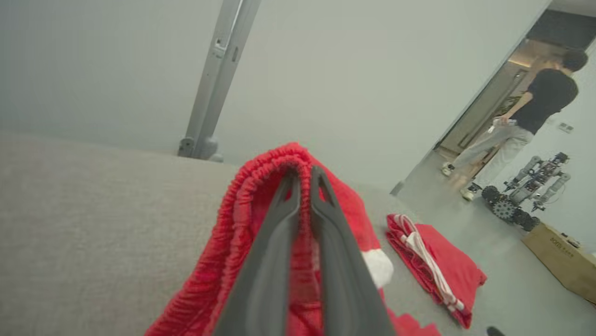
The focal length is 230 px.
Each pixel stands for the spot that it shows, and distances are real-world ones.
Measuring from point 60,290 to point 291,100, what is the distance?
0.52 m

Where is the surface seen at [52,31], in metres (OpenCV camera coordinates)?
(-0.418, -0.220, 0.353)

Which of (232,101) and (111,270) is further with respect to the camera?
(232,101)

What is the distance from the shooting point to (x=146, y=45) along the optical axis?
1.332ft

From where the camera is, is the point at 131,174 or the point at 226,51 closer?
the point at 131,174

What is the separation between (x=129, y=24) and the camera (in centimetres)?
37.7

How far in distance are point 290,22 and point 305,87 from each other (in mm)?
148

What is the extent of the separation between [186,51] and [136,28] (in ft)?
0.28

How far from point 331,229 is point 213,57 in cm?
49.2

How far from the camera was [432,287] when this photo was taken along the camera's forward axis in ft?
1.05

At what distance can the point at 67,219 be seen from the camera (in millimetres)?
185

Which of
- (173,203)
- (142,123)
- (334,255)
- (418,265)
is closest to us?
(334,255)

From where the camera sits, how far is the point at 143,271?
0.18 metres

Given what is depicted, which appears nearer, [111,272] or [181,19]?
[111,272]

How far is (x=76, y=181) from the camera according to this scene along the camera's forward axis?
217 mm

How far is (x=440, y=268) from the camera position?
0.35m

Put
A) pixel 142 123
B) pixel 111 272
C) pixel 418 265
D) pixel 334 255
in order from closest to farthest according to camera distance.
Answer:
1. pixel 334 255
2. pixel 111 272
3. pixel 418 265
4. pixel 142 123

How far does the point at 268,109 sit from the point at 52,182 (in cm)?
43.3

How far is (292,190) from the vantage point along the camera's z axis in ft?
0.30

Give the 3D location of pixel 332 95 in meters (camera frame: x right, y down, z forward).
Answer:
(0.089, -0.178, 0.614)

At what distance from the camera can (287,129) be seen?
63.1cm

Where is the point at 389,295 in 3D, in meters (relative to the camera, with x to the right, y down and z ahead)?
(0.113, 0.166, 0.283)

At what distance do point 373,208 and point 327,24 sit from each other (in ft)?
1.34
